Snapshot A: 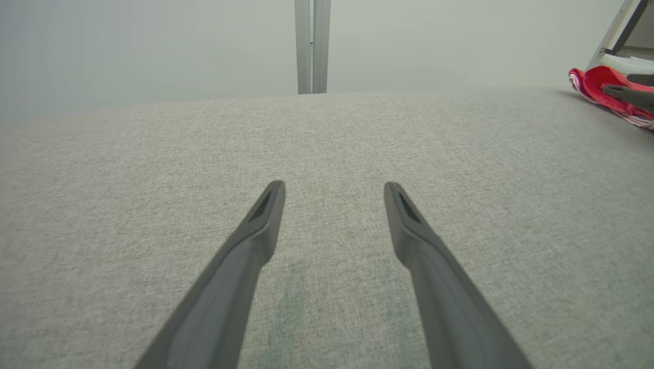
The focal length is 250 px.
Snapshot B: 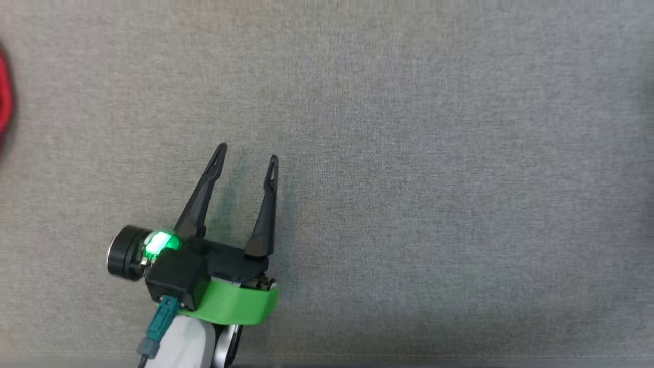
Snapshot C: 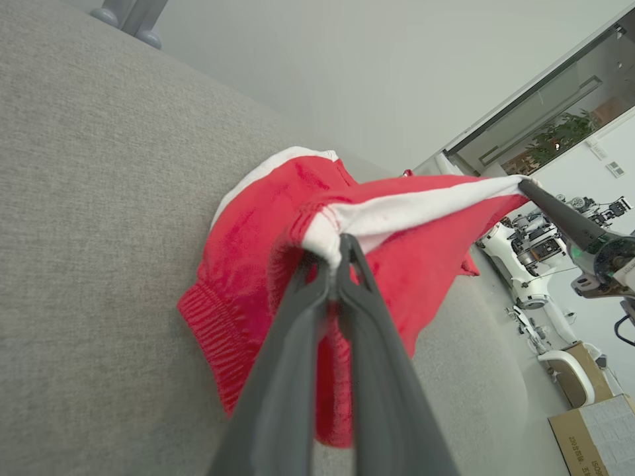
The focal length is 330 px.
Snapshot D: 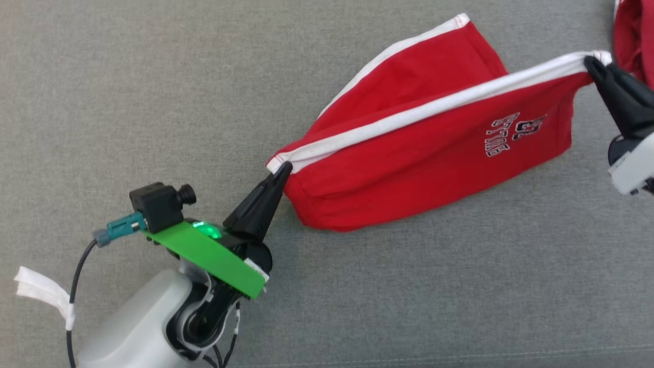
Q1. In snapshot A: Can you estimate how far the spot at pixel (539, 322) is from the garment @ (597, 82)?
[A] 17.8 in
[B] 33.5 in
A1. [A] 17.8 in

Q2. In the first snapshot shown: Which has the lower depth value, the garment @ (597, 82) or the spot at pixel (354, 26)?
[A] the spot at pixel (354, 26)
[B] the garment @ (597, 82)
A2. [B] the garment @ (597, 82)

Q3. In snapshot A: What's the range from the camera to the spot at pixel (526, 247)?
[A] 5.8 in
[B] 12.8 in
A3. [A] 5.8 in

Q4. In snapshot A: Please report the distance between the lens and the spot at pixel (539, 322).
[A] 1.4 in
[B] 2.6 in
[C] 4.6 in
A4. [C] 4.6 in

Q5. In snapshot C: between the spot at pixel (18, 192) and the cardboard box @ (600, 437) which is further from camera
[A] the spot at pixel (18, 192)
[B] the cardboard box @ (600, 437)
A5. [B] the cardboard box @ (600, 437)

